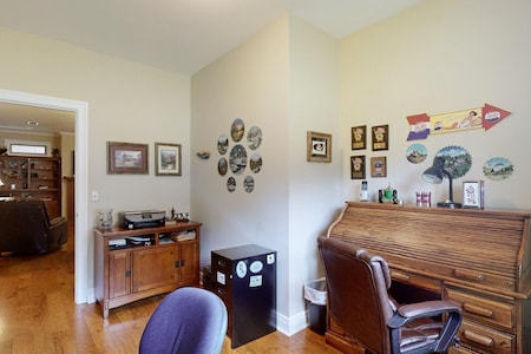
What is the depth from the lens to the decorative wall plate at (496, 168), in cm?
196.3
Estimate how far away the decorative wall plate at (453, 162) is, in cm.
213.7
